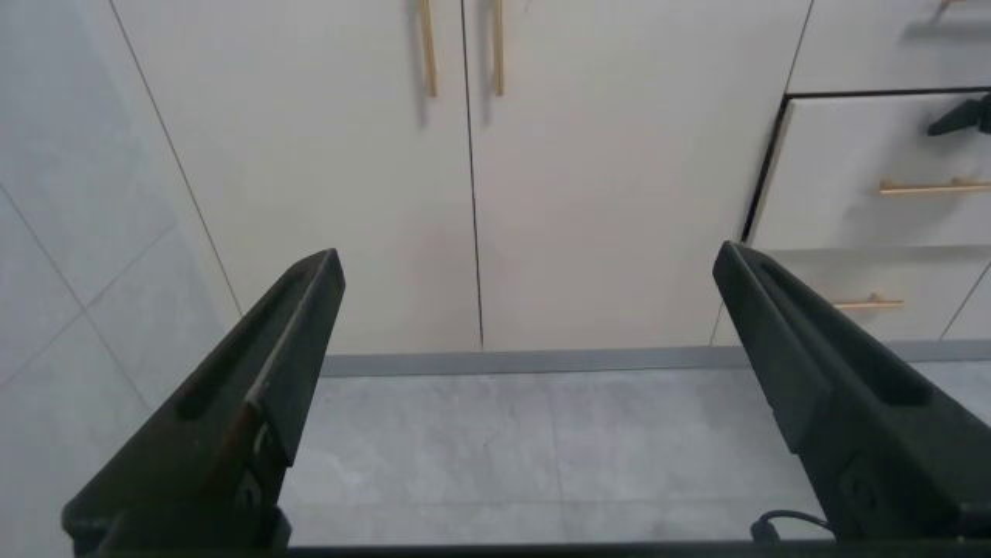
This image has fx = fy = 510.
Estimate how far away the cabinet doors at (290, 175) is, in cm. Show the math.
Actual size ≈ 39.9 cm
Endpoints: (187, 182), (469, 165)
Size in pixels = sqrt((469 - 187)^2 + (182 - 165)^2) = 283 px
Distance from the camera = focal length * actual size / size in pixels = 510 * 39.9 / 283 = 71.9 cm
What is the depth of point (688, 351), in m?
0.994
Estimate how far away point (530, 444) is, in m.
0.901
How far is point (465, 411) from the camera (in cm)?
95.8
